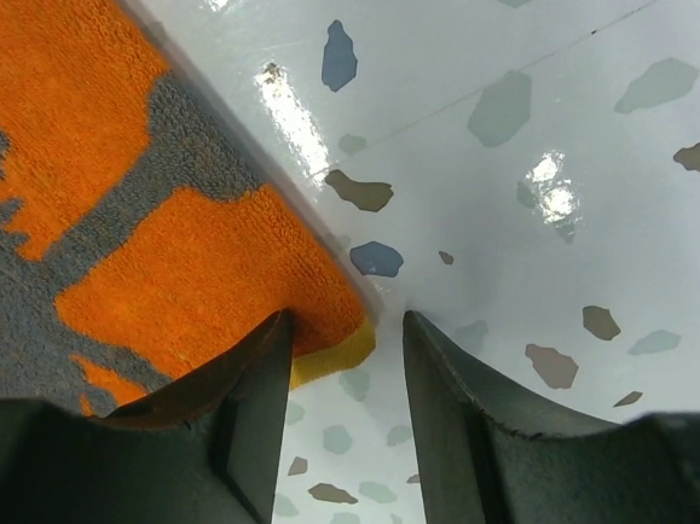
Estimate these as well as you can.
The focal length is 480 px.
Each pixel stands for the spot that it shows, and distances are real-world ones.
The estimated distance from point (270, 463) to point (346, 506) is 11.5 centimeters.
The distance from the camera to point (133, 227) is 14.5 centimeters.
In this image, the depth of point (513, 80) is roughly 11.4 centimeters.
